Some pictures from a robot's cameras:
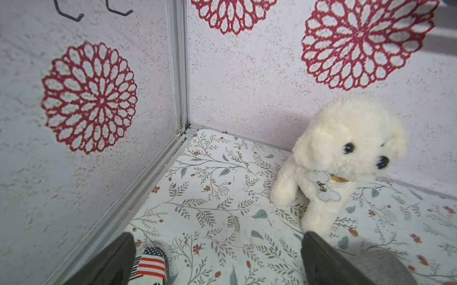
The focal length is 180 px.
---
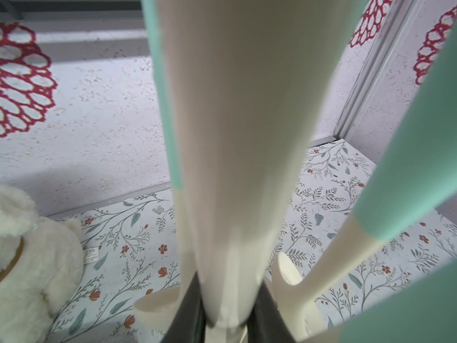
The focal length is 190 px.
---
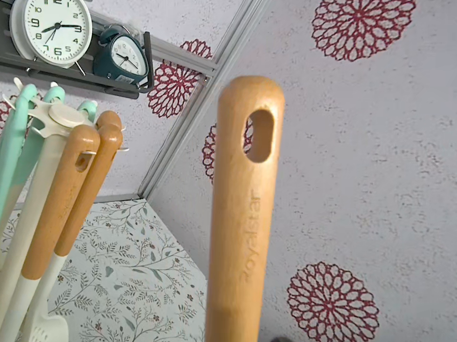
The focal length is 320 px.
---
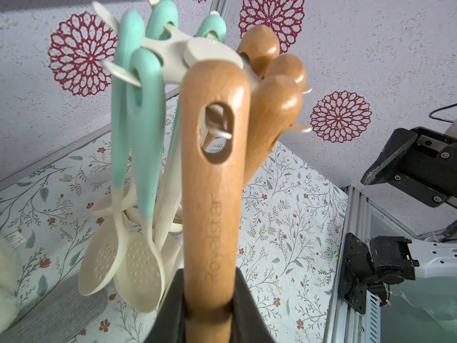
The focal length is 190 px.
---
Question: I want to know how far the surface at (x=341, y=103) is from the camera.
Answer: about 651 mm

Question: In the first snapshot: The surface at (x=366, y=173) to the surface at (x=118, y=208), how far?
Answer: about 424 mm

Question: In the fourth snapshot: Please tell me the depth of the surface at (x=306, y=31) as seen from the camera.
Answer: about 584 mm

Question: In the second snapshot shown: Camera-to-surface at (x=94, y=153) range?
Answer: about 387 mm

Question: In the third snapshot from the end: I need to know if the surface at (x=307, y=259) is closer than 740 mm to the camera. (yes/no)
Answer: yes

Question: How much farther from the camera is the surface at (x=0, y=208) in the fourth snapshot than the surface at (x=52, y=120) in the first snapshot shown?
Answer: 91 mm

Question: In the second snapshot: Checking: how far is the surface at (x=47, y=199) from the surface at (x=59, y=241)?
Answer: about 183 mm

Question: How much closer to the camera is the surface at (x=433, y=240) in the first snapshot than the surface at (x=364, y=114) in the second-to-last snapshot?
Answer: 410 mm

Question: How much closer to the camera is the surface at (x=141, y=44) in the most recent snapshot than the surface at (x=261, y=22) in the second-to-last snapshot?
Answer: 762 mm

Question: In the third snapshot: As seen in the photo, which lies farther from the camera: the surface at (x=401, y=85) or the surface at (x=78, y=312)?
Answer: the surface at (x=401, y=85)

